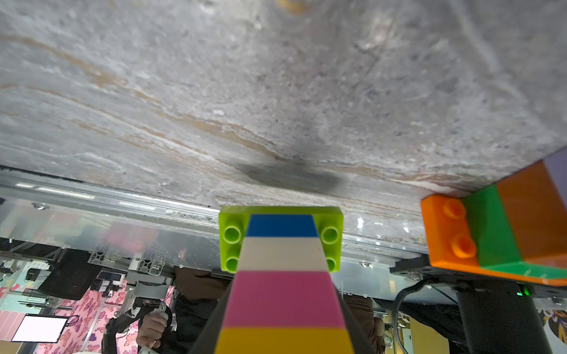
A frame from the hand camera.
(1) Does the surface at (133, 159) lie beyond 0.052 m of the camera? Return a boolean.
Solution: true
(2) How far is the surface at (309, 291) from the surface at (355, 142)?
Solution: roughly 0.054 m
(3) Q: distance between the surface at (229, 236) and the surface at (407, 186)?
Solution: roughly 0.094 m
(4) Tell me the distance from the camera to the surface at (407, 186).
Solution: roughly 0.116 m
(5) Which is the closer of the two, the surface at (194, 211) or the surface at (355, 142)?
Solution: the surface at (355, 142)
